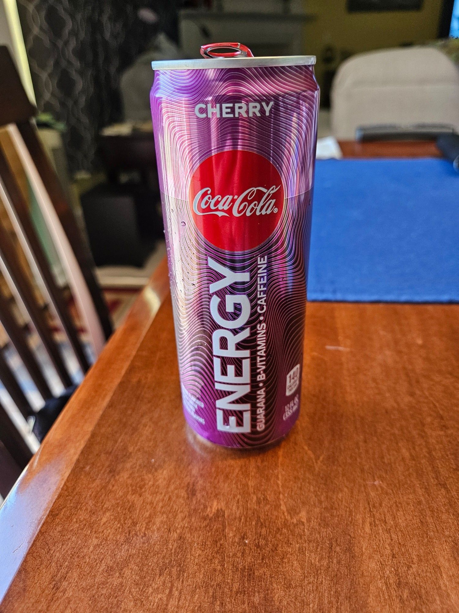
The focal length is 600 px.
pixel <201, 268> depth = 22.5 cm
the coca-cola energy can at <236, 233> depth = 21.4 cm
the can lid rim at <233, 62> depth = 19.7 cm
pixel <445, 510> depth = 23.0 cm
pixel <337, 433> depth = 26.6 cm
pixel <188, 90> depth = 20.4 cm
